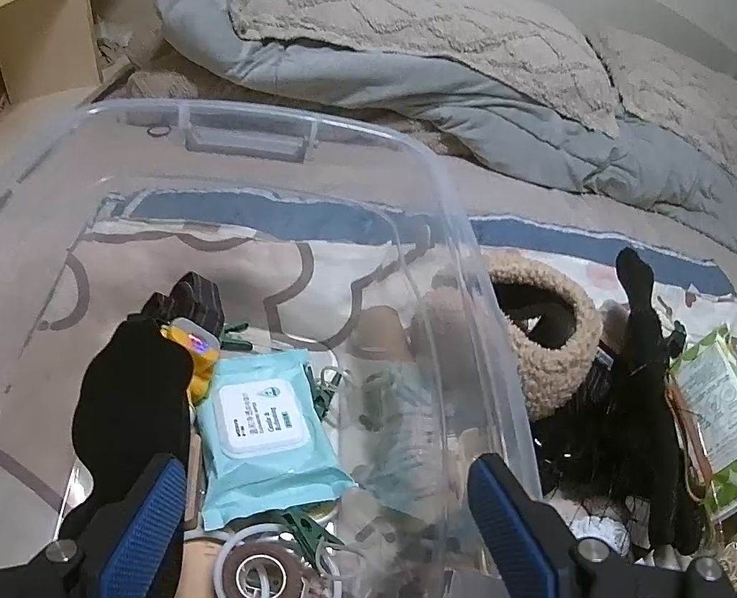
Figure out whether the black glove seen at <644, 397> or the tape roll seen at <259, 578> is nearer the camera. the tape roll
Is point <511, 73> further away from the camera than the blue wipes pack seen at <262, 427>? yes
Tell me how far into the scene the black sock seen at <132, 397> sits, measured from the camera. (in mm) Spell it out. two hundred forty-four millimetres
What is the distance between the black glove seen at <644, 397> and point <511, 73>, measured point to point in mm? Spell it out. five hundred fifty-nine millimetres
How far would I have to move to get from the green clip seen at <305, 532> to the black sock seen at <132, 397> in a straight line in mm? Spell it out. one hundred forty-one millimetres
